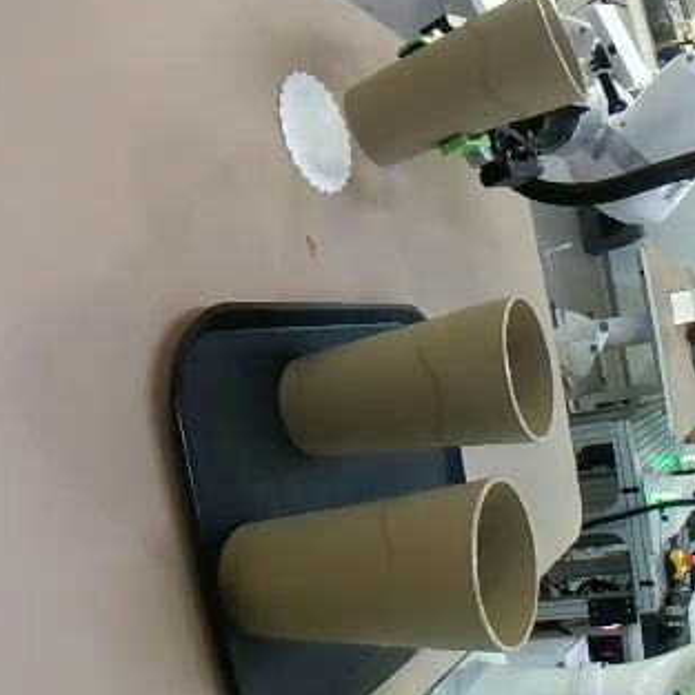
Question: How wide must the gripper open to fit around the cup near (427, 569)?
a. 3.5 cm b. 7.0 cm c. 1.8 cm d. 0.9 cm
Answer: b

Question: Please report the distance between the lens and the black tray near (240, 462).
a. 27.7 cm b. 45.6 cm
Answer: b

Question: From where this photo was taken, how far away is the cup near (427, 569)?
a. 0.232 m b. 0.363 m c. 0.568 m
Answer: b

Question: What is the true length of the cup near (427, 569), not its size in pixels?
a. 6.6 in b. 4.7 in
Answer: a

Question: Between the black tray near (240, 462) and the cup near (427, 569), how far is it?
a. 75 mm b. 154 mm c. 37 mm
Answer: b

